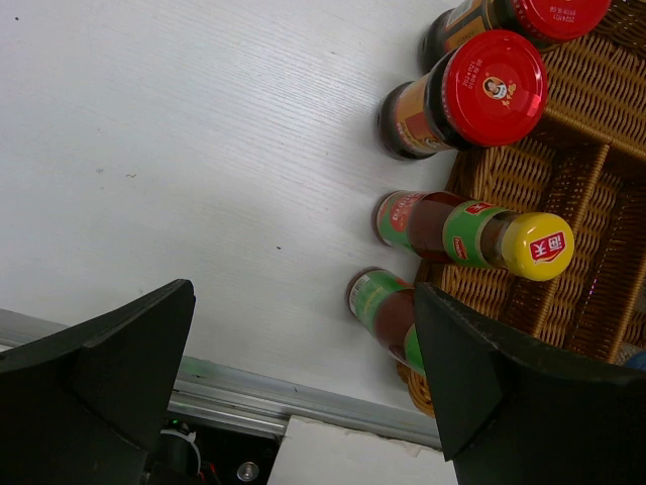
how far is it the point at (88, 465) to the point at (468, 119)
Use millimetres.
That's roughly 234 millimetres.
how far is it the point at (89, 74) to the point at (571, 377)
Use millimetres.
That's roughly 367 millimetres.
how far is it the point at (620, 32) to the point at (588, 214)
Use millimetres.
That's roughly 171 millimetres.
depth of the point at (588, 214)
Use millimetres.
Around 401 millimetres.
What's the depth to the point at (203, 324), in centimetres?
The point at (203, 324) sits about 35.4 centimetres away.
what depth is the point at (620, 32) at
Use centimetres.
The point at (620, 32) sits about 36.8 centimetres away.
